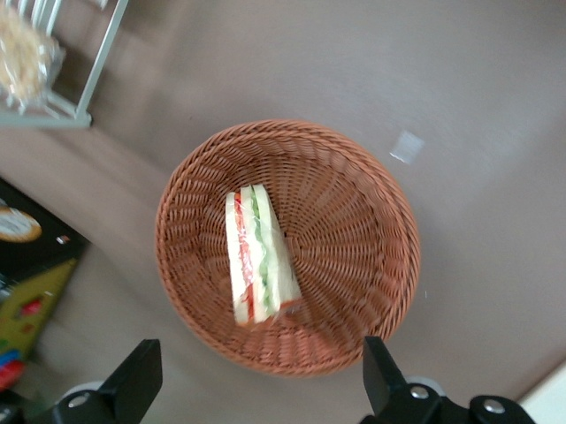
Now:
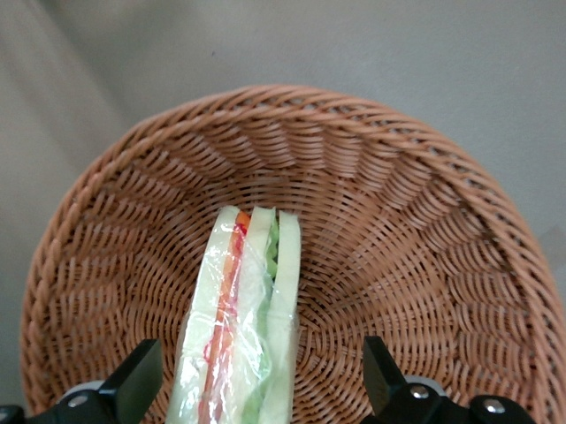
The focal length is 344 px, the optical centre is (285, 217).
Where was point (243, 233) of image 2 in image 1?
[239, 203]
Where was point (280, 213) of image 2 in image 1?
[255, 187]
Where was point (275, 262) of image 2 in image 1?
[258, 210]
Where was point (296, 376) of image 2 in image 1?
[302, 264]
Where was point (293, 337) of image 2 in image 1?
[274, 238]
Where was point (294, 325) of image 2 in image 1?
[273, 233]
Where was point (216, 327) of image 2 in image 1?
[239, 245]
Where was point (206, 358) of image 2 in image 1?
[239, 258]
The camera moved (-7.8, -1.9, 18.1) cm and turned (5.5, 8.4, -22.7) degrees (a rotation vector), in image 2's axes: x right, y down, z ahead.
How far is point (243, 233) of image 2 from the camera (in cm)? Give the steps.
Match in image 1: (239, 203)
Lens distortion: small
With the camera's turn undone = (239, 203) rotated by (-5.5, -8.4, 22.7) degrees = (190, 208)
Shift in x = 190 - 243 = -53 px
Pixels from centre = 190 - 285 = -95 px
Depth = (focal length × move right - pixels from centre × move ahead) / shift = (344 × (-7.8) - (-95) × 18.1) / (-53) = (-2683.2 - (-1719.5)) / (-53) = -963.7 / (-53) = 18.2 cm
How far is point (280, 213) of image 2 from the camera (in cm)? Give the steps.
Match in image 1: (255, 187)
Lens distortion: small
With the camera's turn undone = (255, 187) rotated by (-5.5, -8.4, 22.7) degrees = (213, 200)
Shift in x = 213 - 280 = -67 px
Pixels from centre = 213 - 285 = -72 px
Depth = (focal length × move right - pixels from centre × move ahead) / shift = (344 × (-7.8) - (-72) × 18.1) / (-67) = (-2683.2 - (-1303.2)) / (-67) = -1380 / (-67) = 20.6 cm
